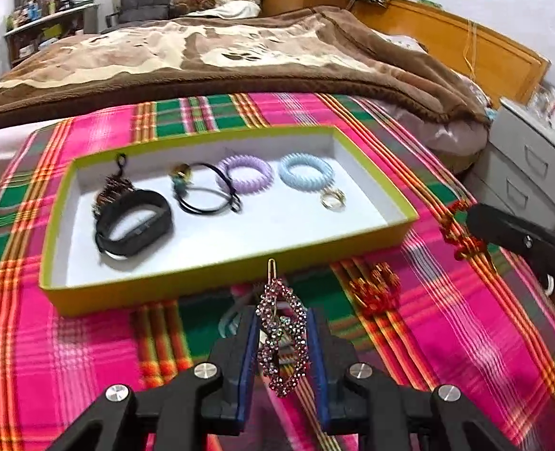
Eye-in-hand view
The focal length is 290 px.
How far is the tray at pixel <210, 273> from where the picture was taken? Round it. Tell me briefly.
The camera is 17 centimetres from the tray at pixel <210, 273>.
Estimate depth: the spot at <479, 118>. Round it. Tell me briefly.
It's roughly 72 centimetres from the lens.
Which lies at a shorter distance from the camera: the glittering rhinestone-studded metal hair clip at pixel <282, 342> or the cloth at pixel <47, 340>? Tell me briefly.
Closer: the glittering rhinestone-studded metal hair clip
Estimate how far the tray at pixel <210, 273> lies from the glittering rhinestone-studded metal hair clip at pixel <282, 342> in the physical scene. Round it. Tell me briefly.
Roughly 7 centimetres in a straight line.
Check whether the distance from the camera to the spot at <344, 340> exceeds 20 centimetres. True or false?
False.
